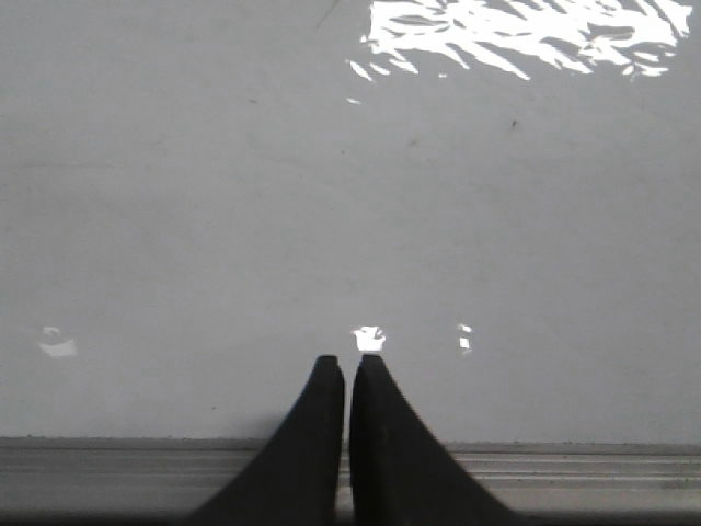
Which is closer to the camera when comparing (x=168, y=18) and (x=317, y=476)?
(x=317, y=476)

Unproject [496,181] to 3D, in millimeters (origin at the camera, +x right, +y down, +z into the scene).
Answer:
(44, -18, 163)

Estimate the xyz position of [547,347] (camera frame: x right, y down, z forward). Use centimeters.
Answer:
(5.8, 3.1, 16.0)

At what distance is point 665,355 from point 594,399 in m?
0.025

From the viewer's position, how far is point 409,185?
0.161 meters

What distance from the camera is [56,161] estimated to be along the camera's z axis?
0.156 meters

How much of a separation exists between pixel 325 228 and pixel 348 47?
56mm

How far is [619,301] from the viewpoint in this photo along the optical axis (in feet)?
0.531

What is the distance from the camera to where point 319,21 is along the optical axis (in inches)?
6.48

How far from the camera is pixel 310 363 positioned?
0.513 ft

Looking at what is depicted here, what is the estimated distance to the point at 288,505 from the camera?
64 millimetres

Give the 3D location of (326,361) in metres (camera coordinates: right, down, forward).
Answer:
(-0.005, 0.024, 0.109)

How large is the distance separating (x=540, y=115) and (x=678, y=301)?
0.069 m

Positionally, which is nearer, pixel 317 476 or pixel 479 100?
pixel 317 476

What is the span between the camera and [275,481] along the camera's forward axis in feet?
0.227

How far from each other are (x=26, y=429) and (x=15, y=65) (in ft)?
0.337

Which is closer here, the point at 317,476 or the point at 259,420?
the point at 317,476

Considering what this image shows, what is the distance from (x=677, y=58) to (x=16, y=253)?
0.672 feet

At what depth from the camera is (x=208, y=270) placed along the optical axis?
0.156 meters

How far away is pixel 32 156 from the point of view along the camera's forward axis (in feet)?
0.511

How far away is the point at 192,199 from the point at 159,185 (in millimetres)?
10
